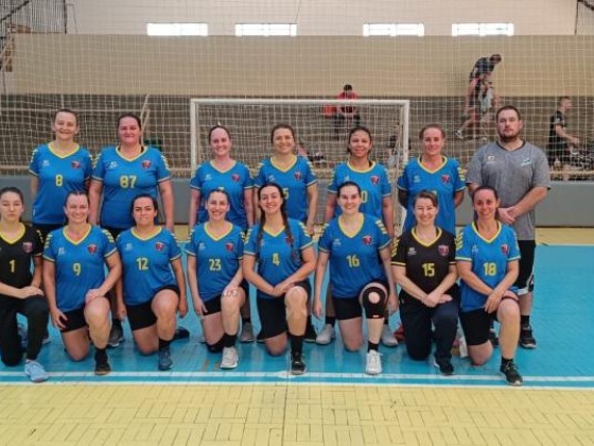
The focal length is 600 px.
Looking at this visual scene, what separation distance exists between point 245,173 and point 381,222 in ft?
3.86

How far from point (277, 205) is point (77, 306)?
1.54 meters

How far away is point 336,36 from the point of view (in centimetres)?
1352

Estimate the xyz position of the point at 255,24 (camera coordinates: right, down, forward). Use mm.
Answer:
(-1126, -5308, 15973)

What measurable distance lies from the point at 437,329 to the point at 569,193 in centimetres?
739

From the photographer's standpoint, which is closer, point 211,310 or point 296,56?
point 211,310

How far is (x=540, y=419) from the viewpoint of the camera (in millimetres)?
3314

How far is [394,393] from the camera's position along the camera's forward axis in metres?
3.66

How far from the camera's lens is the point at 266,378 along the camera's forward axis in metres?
3.88

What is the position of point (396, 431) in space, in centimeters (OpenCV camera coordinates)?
(53, 111, 317)

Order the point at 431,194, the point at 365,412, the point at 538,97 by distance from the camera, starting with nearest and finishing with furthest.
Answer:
1. the point at 365,412
2. the point at 431,194
3. the point at 538,97

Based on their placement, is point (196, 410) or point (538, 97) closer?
point (196, 410)

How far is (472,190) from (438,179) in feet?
0.86

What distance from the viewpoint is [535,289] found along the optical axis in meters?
6.23

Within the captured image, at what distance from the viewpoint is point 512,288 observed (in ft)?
14.0

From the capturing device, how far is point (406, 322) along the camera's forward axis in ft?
13.7

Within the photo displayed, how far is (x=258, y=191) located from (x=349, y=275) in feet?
3.12

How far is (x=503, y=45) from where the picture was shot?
13322mm

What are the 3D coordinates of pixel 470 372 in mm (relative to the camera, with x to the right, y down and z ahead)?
(1172, 1007, 4028)

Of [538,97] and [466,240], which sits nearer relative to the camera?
[466,240]

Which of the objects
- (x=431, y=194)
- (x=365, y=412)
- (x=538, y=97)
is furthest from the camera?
(x=538, y=97)

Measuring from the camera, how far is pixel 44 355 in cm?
435

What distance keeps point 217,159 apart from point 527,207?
7.74ft
